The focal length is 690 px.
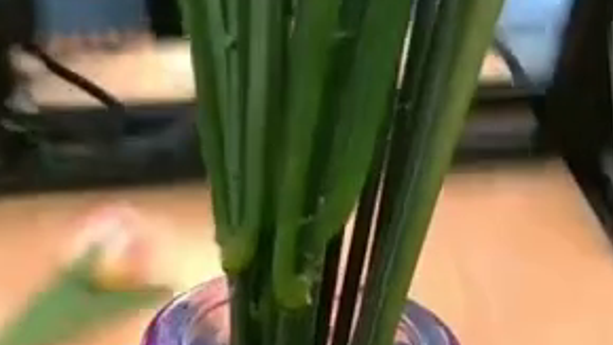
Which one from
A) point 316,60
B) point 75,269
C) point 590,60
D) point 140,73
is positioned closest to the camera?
point 316,60

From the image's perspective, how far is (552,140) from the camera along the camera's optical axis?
449 mm

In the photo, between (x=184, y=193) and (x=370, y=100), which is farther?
(x=184, y=193)

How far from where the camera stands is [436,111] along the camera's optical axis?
0.067 metres

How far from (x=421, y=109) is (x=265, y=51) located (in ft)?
0.052

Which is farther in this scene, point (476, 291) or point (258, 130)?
point (476, 291)

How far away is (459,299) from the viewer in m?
0.363

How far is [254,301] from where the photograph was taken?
0.074 m

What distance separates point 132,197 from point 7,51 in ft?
0.375

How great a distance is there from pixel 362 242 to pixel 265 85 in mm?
20

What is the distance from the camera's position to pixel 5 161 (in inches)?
16.52

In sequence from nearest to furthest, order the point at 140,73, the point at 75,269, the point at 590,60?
1. the point at 75,269
2. the point at 590,60
3. the point at 140,73

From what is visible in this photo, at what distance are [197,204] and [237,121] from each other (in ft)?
1.186

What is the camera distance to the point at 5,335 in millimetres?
337

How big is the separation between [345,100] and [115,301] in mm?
309

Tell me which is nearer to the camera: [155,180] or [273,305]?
[273,305]

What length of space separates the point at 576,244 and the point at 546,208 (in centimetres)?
3.1

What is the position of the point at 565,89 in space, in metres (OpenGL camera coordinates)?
(0.148, 0.047, -0.428)

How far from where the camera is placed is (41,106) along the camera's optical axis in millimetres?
456

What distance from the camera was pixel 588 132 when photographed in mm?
438

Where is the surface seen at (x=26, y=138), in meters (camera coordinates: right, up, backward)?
(-0.182, 0.023, -0.429)

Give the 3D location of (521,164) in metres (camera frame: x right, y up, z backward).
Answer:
(0.132, 0.004, -0.453)

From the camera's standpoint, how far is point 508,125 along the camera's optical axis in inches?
18.07
